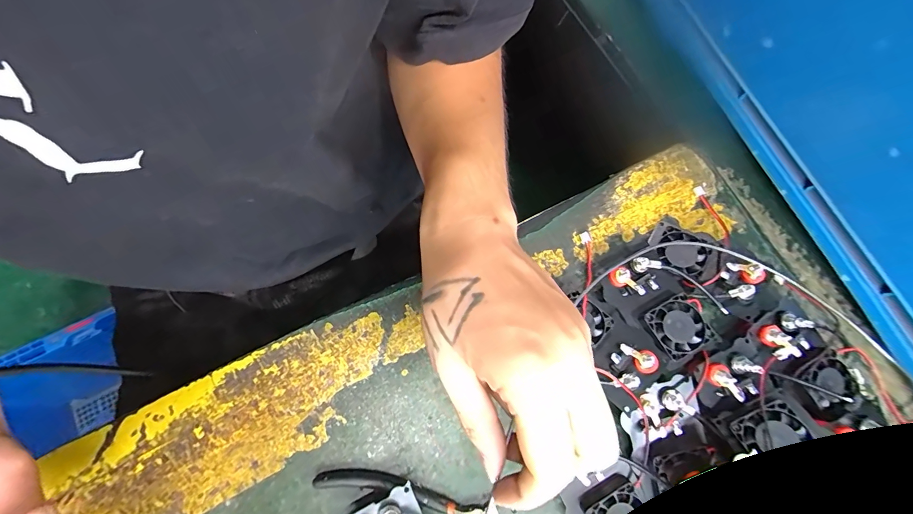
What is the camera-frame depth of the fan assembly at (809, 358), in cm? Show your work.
Edges: (768, 313), (840, 418)
True size across the view ≈ 9.8 cm
Apparent size = √((840 − 768)² + (418 − 313)²) = 127 px
Focal length ≈ 390 px
Depth = focal length × true size / apparent size = 390 × 9.8 / 127 = 30.1 cm
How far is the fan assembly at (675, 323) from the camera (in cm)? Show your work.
Edges: (655, 306), (691, 354)
True size across the view ≈ 4.6 cm
Apparent size = √((691 − 655)² + (354 − 306)²) = 60 px
Depth = focal length × true size / apparent size = 390 × 4.6 / 60 = 29.9 cm
